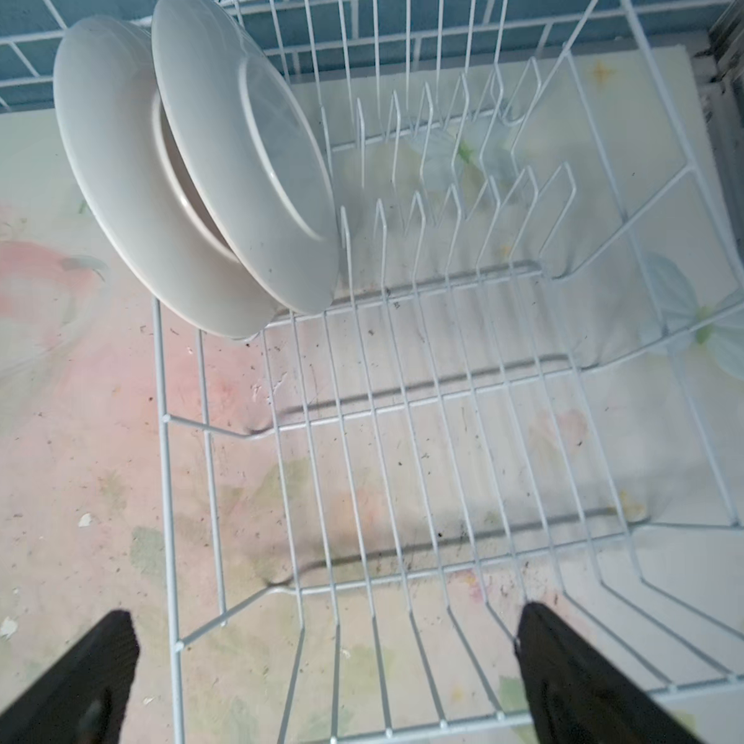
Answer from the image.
how far sideways is the dish rack @ (460, 489) from the tool tip
Answer:
10.9 centimetres right
how far sideways is the round plate @ (241, 128) from the tool tip
Answer:
4.2 centimetres left
How far forward must the end effector still travel before its fingertips draw even with the round plate @ (241, 128)?
Answer:
19.9 centimetres
How much farther forward along the approach axis is the dish rack @ (460, 489) than the fingertips?
Answer:
19.2 centimetres
